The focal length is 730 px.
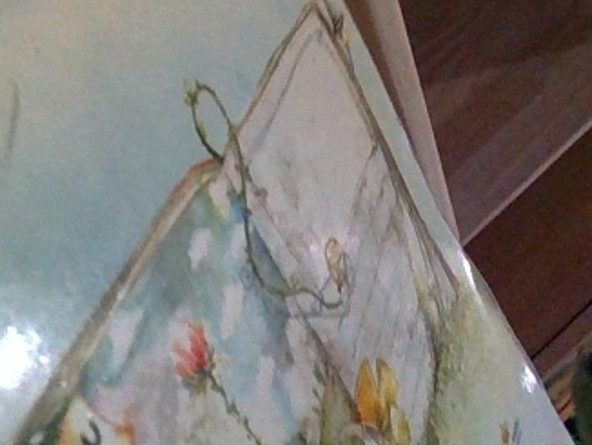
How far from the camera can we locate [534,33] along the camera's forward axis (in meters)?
0.745

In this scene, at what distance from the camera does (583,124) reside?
0.705 m

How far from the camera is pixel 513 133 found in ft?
2.360

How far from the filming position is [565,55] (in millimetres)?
730

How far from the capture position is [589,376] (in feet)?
0.327

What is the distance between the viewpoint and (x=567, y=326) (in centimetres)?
82.1

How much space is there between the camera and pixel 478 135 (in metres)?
0.727
